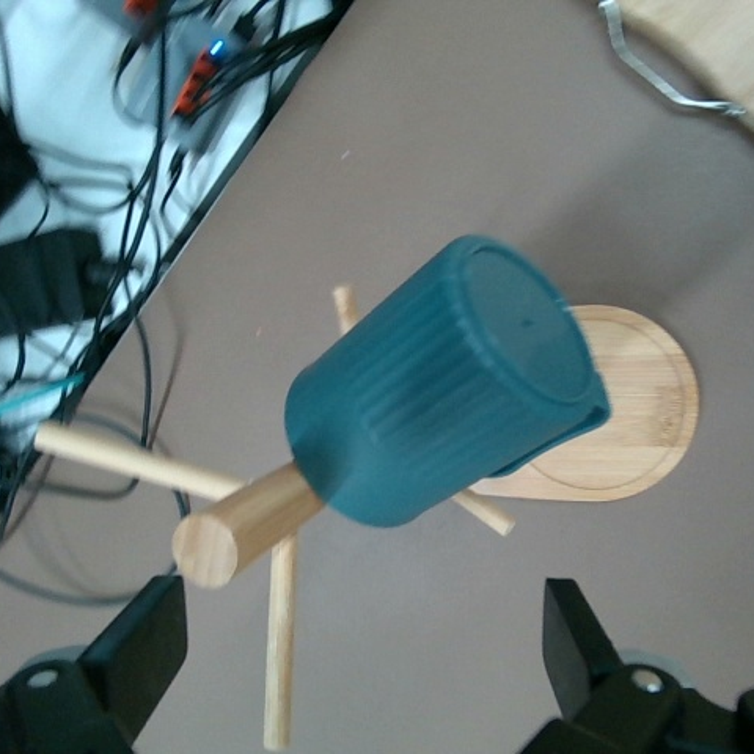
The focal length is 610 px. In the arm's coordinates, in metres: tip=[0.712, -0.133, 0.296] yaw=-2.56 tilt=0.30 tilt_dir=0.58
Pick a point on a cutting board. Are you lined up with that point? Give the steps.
Cutting board: at (614, 462)
Where the gripper would land: (511, 431)
Offset right in the picture ≈ 0.073 m
Offset up in the picture ≈ -0.017 m
Picture right, in the arm's axes = (cos(yaw), sin(yaw)) = (cos(-2.56), sin(-2.56)) = (-0.836, -0.549)
Picture up, in the arm's axes = (-sin(yaw), cos(yaw)) = (0.549, -0.836)
Move = offset right × picture right + offset up × picture up = 0.073 × (-0.836, -0.549) + (-0.017) × (0.549, -0.836) = (-0.070, -0.026) m
New position = tip + move = (0.712, -0.133) + (-0.070, -0.026) = (0.642, -0.159) m
Distance to move = √((-0.070)² + (-0.026)²) = 0.075 m
Lined up (within 0.02 m)? 0.075 ≥ 0.02, so no
